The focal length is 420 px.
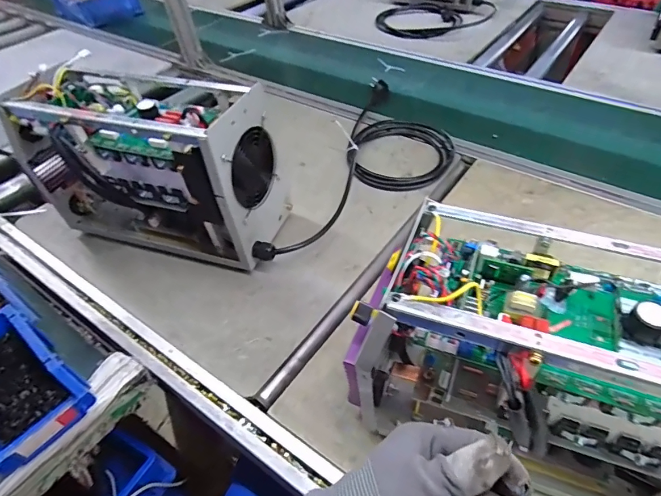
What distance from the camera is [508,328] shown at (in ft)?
0.893

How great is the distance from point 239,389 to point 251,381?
0.017 m

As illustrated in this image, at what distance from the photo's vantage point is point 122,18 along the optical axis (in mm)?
1483

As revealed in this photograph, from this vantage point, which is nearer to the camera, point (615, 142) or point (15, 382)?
point (15, 382)

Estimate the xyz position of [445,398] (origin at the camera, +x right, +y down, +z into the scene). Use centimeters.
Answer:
(10.8, 14.0, 37.8)

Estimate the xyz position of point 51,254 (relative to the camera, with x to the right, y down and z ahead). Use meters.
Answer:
(-0.476, 0.011, 0.763)

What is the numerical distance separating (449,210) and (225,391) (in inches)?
14.20

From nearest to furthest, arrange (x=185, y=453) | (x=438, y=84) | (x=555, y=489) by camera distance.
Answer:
(x=555, y=489)
(x=185, y=453)
(x=438, y=84)

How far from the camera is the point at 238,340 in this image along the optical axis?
0.567 meters

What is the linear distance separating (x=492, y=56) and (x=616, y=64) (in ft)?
1.068

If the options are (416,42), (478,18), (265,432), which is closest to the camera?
(265,432)

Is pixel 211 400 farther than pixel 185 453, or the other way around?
pixel 185 453

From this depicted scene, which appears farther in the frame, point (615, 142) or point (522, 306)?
point (615, 142)

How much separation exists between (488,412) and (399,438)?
0.159m

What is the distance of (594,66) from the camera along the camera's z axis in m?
1.050

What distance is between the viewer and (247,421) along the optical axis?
0.500 metres

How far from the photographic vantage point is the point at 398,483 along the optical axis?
217mm

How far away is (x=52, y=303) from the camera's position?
24.50 inches

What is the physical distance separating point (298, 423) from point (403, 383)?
132mm

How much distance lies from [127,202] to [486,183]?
1.981 ft

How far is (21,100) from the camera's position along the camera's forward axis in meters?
0.590

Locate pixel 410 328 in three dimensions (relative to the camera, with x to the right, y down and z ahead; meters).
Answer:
(0.063, 0.063, 0.317)

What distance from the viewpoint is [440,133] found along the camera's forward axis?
852 mm
